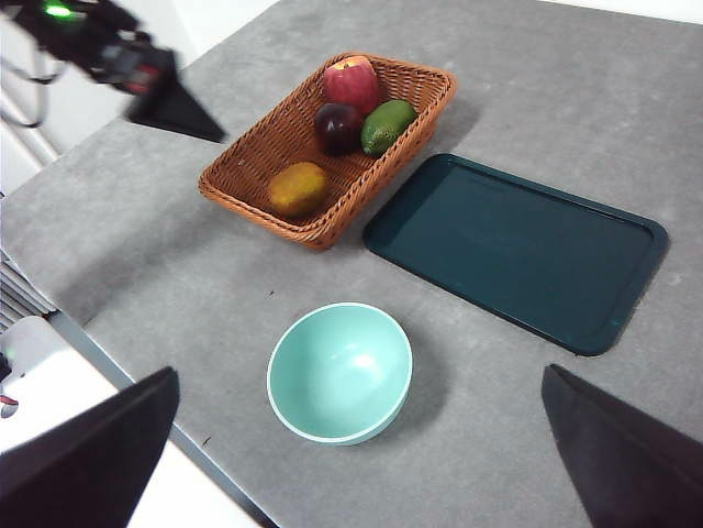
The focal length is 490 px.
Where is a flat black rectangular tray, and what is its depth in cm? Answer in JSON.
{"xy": [516, 251], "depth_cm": 49.0}
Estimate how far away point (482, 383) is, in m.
0.420
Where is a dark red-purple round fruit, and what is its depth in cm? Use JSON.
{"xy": [338, 125], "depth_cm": 57.5}
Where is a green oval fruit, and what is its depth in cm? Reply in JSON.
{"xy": [387, 125], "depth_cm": 56.2}
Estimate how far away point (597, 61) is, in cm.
65.0
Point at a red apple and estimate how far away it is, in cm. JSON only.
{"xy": [352, 80], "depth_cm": 60.3}
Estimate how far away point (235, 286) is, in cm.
53.7
